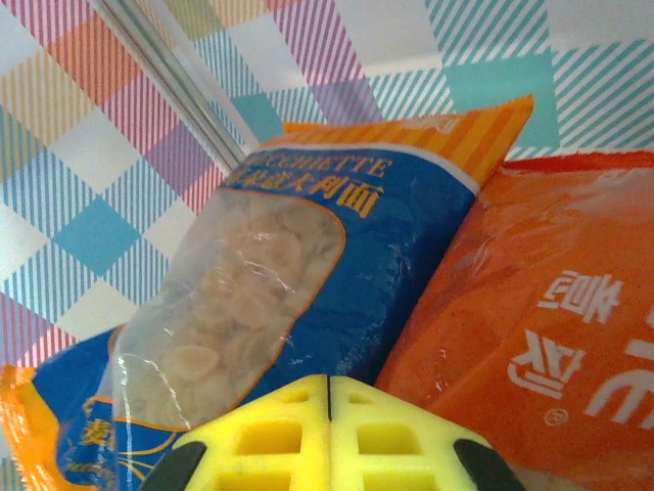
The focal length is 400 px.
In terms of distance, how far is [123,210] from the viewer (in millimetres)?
608

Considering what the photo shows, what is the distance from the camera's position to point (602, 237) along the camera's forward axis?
115mm

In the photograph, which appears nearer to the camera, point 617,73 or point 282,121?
point 617,73

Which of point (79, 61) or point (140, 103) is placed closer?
point (79, 61)

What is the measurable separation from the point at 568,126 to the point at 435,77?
11.9cm

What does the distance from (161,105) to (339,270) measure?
57.2 cm

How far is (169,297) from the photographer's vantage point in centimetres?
17.7

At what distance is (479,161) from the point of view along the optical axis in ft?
0.597

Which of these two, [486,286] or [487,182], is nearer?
[486,286]

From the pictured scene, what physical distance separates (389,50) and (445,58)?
0.054 meters

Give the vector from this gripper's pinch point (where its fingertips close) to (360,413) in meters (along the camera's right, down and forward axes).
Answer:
(0.005, -0.005, -0.021)

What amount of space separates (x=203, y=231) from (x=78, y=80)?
0.481 meters

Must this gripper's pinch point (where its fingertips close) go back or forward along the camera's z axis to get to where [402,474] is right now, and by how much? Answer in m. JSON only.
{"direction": "back", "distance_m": 0.036}

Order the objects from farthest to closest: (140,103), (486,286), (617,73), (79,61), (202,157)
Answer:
(202,157), (140,103), (79,61), (617,73), (486,286)

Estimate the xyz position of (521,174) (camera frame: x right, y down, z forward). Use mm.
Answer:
(86, -31, 172)

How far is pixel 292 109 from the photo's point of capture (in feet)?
1.729

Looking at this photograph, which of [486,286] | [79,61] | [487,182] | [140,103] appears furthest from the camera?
[140,103]

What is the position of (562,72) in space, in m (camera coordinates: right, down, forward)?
(0.179, -0.130, 0.297)

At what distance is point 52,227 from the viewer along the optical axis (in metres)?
0.546

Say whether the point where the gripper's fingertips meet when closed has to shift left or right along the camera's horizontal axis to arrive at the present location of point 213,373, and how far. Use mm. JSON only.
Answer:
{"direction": "left", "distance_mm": 44}

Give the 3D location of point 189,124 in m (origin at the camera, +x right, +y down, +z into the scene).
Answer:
(-0.216, -0.200, 0.653)

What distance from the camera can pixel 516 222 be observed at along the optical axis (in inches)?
5.65

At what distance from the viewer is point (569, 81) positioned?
29.9cm

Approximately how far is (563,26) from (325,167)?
0.699ft

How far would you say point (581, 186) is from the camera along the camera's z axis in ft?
0.463

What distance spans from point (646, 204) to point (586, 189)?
22 mm

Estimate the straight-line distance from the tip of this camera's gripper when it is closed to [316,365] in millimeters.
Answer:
56
